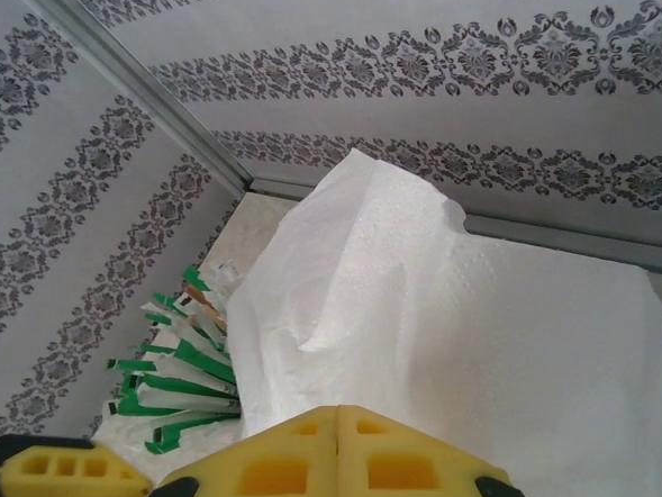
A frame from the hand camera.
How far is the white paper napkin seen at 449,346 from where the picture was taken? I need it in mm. 143 mm
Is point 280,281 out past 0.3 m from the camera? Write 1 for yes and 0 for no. 0
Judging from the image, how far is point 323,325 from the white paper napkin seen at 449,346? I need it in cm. 4.2 cm
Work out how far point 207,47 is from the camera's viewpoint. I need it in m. 0.527 m
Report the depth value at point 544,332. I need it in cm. 14.4 cm
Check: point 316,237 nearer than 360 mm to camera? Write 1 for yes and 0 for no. 1
